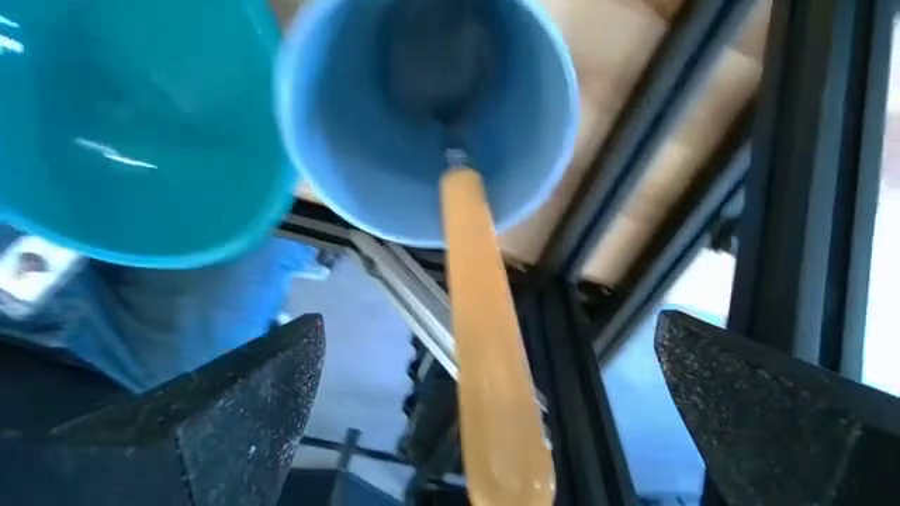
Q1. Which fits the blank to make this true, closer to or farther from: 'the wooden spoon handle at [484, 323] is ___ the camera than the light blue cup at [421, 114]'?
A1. Closer to.

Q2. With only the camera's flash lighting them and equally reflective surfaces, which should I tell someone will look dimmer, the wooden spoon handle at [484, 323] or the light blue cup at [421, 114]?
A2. The light blue cup.

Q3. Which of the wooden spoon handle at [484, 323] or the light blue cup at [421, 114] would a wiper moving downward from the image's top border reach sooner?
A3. The light blue cup.

